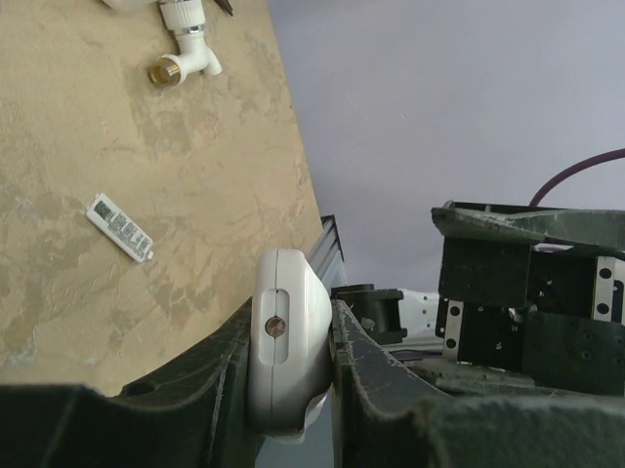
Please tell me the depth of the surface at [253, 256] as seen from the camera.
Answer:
20.1 inches
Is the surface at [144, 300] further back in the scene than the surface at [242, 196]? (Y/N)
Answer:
N
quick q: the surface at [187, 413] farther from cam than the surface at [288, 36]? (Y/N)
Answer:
N
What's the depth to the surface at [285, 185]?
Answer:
24.9 inches
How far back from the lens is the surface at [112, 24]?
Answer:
13.3 inches
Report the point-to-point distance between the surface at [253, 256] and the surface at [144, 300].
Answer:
7.5 inches
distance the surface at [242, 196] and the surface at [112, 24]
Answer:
8.7 inches
